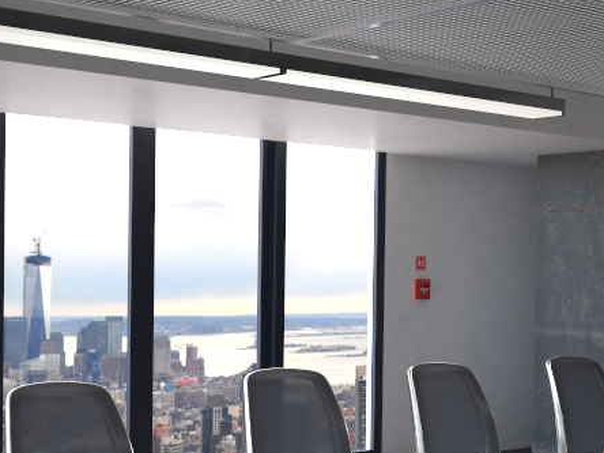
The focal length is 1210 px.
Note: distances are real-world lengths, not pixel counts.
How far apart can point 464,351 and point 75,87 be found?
507 cm

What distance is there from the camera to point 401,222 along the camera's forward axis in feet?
32.8

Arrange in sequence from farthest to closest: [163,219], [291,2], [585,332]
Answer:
1. [585,332]
2. [163,219]
3. [291,2]

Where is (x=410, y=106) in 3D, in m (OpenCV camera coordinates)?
(0.66, -0.73, 7.46)

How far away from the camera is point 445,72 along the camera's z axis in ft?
25.1

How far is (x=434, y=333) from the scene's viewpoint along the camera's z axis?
10218 mm

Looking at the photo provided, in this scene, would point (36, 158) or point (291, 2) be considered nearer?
point (291, 2)

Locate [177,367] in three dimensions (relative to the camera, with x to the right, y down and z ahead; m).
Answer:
(-0.90, 1.02, 8.65)

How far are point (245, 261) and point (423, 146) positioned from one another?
63.5 inches

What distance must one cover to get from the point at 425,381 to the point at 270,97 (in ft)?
7.25

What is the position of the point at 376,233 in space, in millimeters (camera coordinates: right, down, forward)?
(603, 58, 9848)

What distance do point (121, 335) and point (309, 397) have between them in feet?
12.1

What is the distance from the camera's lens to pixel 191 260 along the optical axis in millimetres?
8749

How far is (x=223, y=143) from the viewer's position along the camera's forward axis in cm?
896

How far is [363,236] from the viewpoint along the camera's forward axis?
976 cm

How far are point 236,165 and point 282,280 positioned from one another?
95cm

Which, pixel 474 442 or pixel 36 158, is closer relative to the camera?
pixel 474 442

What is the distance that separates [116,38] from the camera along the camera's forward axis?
16.1 feet

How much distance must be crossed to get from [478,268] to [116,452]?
22.3 feet

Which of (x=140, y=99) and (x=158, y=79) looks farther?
(x=140, y=99)

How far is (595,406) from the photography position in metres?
5.89

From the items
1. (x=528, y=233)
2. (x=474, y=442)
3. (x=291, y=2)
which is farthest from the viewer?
(x=528, y=233)

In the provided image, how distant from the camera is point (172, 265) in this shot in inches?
340
